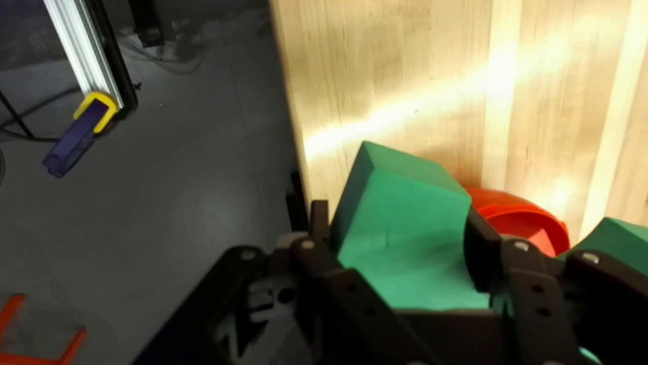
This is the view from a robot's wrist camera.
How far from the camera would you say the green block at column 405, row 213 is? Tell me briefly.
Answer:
It's roughly 13.1 cm from the lens.
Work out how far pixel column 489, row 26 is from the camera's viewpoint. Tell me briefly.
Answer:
Close to 31.2 cm.
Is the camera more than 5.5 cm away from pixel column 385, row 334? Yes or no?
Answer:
yes
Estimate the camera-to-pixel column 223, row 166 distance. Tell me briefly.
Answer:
I'd say 136.5 cm.
